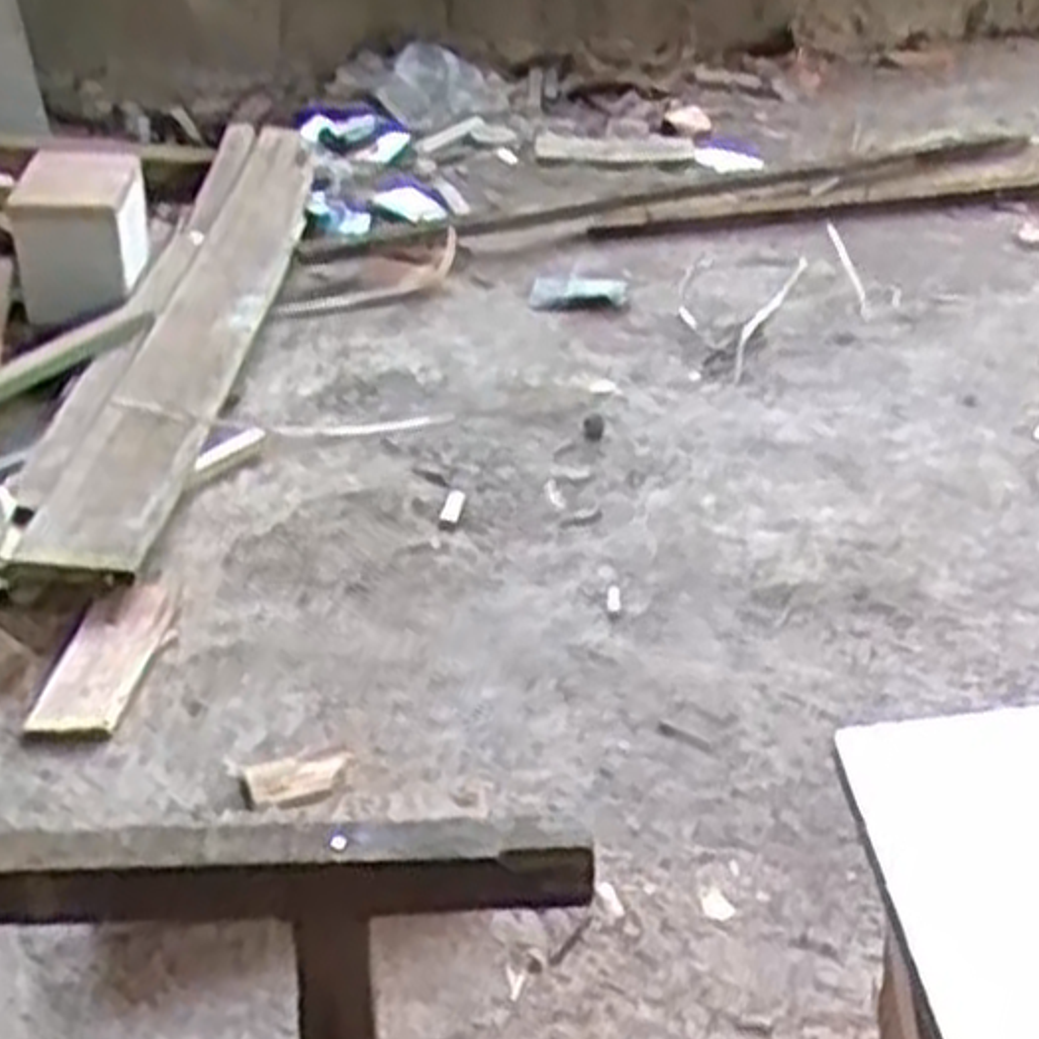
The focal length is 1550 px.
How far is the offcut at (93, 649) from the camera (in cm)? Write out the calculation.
Endpoints: (160, 577), (58, 738)
True size ≈ 14.5 cm
Size in pixels = √((160 − 58)² + (738 − 577)²) = 191 px
Depth = focal length × true size ÷ size in pixels = 1550 × 14.5 ÷ 191 = 117.7 cm
